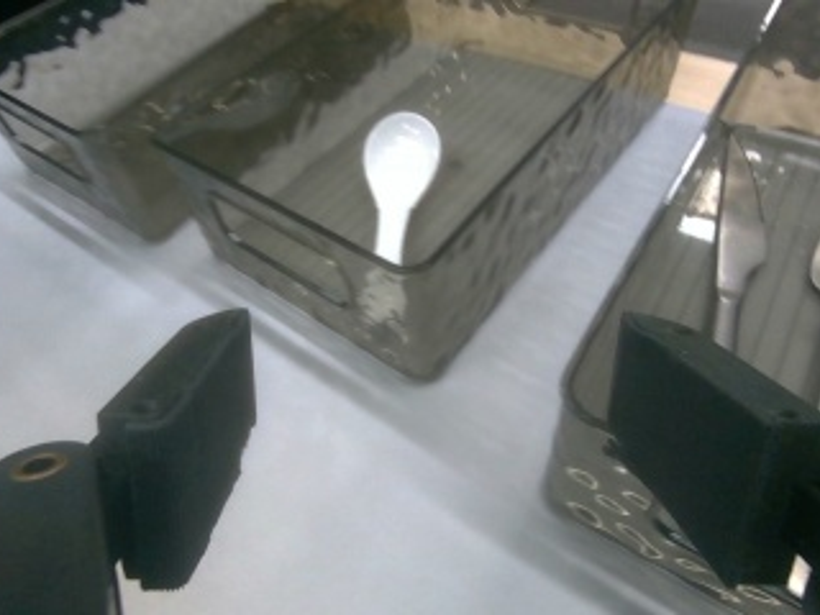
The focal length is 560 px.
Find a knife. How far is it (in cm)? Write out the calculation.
Pixel: (741, 234)
Endpoints: (717, 241), (763, 243)
Size in the image = √((763 - 717)² + (243 - 241)²) = 46 px
True size ≈ 2.1 cm
Depth = focal length × true size / size in the image = 560 × 2.1 / 46 = 25.6 cm
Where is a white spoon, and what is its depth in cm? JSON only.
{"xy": [403, 149], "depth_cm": 31.0}
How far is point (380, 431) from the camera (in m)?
0.232
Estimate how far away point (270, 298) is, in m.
0.282
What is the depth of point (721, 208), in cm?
28.0
